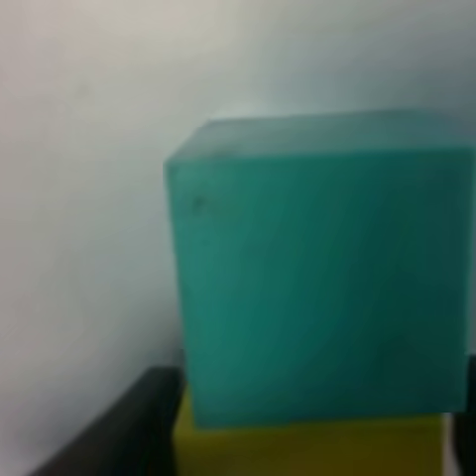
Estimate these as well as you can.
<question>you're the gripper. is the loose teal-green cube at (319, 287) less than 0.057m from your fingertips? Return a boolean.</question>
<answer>True</answer>
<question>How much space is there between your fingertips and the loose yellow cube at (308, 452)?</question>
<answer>23mm.</answer>
